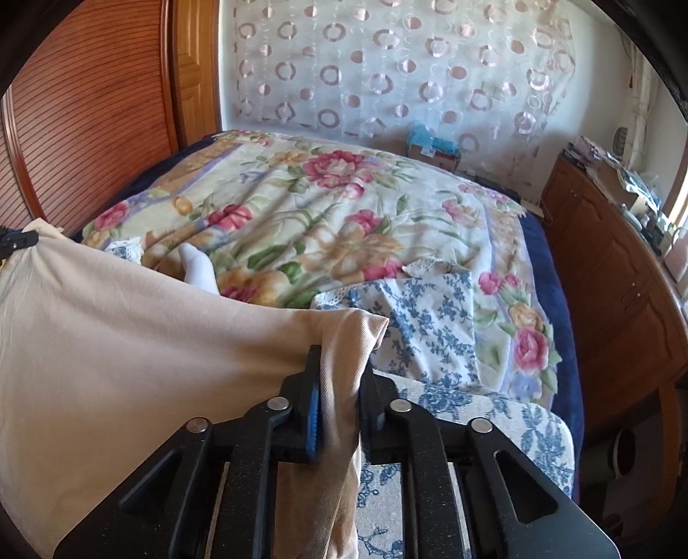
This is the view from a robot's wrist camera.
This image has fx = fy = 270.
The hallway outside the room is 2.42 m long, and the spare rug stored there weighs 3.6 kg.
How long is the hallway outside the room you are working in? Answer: The hallway is 2.42 m long.
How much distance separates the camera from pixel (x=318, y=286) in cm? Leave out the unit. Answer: 51.0
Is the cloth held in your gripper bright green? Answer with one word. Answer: No
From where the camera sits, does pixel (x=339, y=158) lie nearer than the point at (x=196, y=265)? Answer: no
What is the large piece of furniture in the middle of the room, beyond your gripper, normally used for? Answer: Sleeping or resting
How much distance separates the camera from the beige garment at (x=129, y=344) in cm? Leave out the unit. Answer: 11.7
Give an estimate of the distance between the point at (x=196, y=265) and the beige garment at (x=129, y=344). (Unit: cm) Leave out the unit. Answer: 41.8
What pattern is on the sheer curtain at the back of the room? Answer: It has a pattern of circles and rings.
